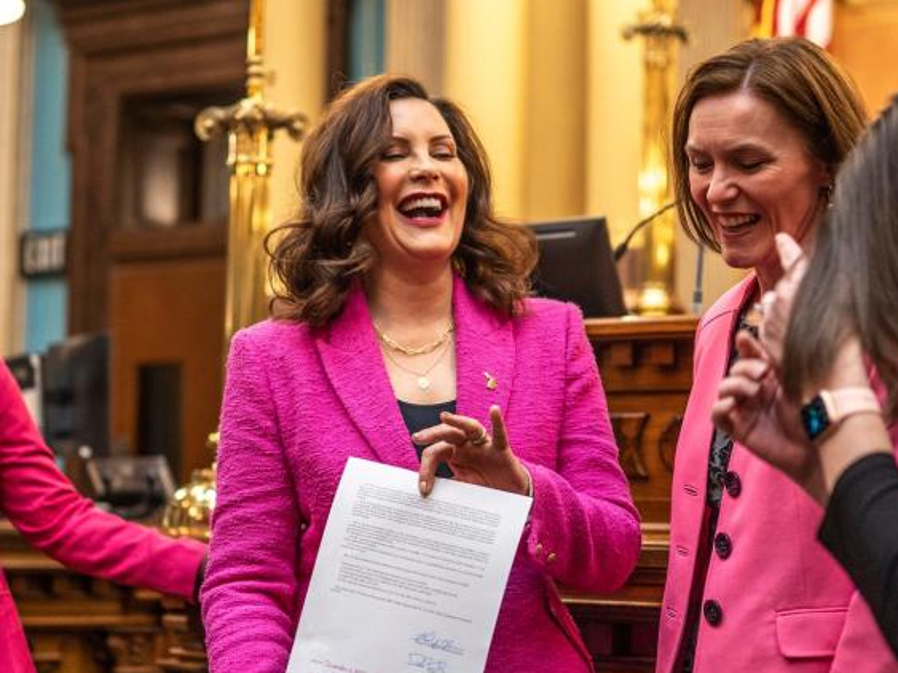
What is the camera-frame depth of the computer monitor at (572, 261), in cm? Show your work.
Opposite edges: (584, 216), (584, 317)
Physical span across the line of sight: about 18.5 cm
Span in pixels = 317 - 216 = 101 px
Focal length: about 1840 px
Distance = focal length * physical span / span in pixels = 1840 * 18.5 / 101 = 337.0 cm
